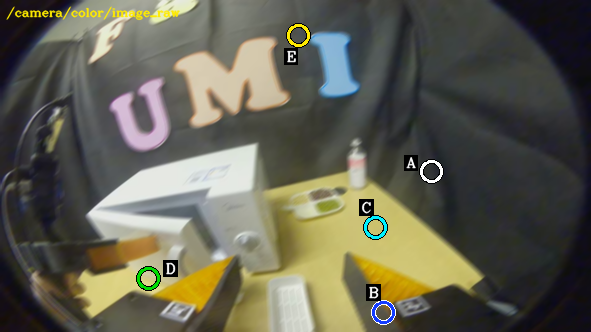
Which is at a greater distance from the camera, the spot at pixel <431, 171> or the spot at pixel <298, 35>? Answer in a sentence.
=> The spot at pixel <431, 171>, it's more distant.
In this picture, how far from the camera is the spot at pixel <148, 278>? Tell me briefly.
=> Roughly 33.9cm.
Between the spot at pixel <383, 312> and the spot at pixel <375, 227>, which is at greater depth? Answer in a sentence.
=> The spot at pixel <375, 227> is deeper.
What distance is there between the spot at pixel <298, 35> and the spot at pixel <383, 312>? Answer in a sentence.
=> The distance is about 80.7cm.
